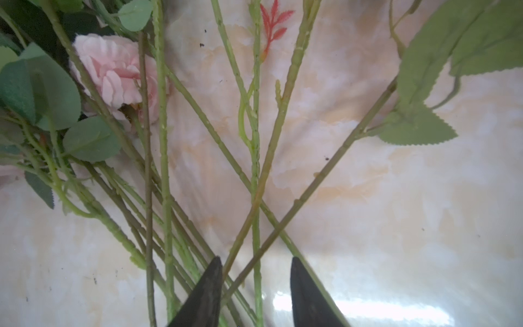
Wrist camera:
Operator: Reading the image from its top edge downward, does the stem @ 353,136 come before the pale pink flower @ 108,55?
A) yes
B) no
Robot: B) no
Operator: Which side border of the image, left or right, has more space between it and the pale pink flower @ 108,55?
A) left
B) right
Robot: B) right
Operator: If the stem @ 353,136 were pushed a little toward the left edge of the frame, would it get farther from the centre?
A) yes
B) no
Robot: B) no
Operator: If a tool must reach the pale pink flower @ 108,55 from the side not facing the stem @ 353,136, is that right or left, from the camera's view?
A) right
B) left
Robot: B) left
